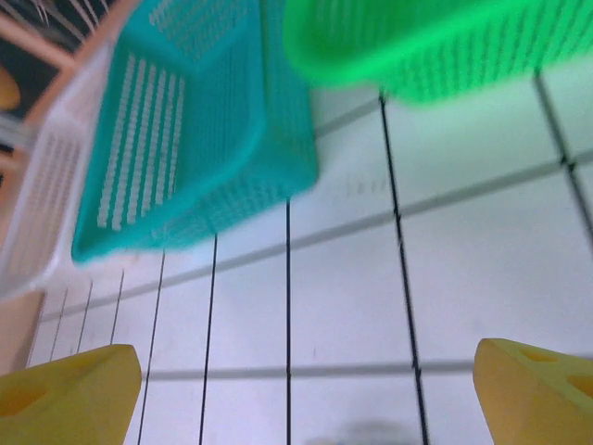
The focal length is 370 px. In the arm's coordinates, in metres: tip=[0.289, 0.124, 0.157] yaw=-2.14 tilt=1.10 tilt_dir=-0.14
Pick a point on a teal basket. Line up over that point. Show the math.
Teal basket: pixel (205, 141)
Where the gripper would land: (478, 386)
Error right in the picture ≈ -0.249 m
Error up in the picture ≈ 0.289 m
Picture right, in the arm's axes = (cos(yaw), sin(yaw)) = (cos(-2.14), sin(-2.14)) = (-0.539, -0.842)
Picture up, in the arm's axes = (-sin(yaw), cos(yaw)) = (0.842, -0.539)
Move = error right · picture right + error up · picture up = -0.249 · (-0.539, -0.842) + 0.289 · (0.842, -0.539) = (0.378, 0.054) m
New position = tip + move = (0.289, 0.124) + (0.378, 0.054) = (0.667, 0.178) m
Distance to move = √(0.378² + 0.054²) = 0.382 m
Lined up before moving (within 0.02 m)? 0.382 ≥ 0.02, so no
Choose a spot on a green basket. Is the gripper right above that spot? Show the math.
Green basket: pixel (328, 30)
Where the gripper would land: (478, 386)
Error right in the picture ≈ -0.021 m
Error up in the picture ≈ 0.217 m
Picture right, in the arm's axes = (cos(yaw), sin(yaw)) = (cos(-2.14), sin(-2.14)) = (-0.539, -0.842)
Picture up, in the arm's axes = (-sin(yaw), cos(yaw)) = (0.842, -0.539)
Move = error right · picture right + error up · picture up = -0.021 · (-0.539, -0.842) + 0.217 · (0.842, -0.539) = (0.194, -0.099) m
New position = tip + move = (0.289, 0.124) + (0.194, -0.099) = (0.483, 0.025) m
Distance to move = √(0.194² + (-0.099)²) = 0.218 m
Lined up (within 0.02 m)? 0.218 ≥ 0.02, so no
